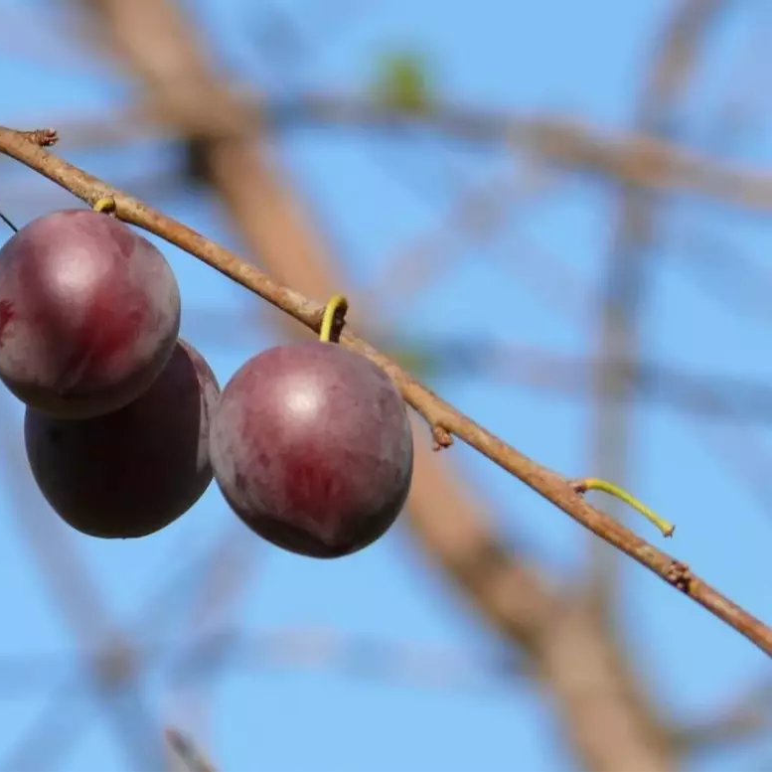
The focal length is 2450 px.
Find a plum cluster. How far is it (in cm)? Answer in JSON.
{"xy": [174, 404], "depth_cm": 27.1}
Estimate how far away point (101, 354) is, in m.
0.250
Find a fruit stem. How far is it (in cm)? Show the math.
Position in the image: (625, 500)
Opposite edges: (577, 480), (675, 528)
Span in pixels = √((675 - 577)² + (528 - 480)²) = 109 px
Physical span ≈ 1.1 cm
Depth = focal length × physical span / span in pixels = 2450 × 1.1 / 109 = 24.7 cm
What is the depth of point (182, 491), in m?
0.274
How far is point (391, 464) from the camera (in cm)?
25.3
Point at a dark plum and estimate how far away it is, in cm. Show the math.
Position in the image: (312, 448)
Opposite edges: (269, 351), (357, 550)
Span in pixels = √((357 - 269)² + (550 - 351)²) = 218 px
Physical span ≈ 2.2 cm
Depth = focal length × physical span / span in pixels = 2450 × 2.2 / 218 = 24.7 cm
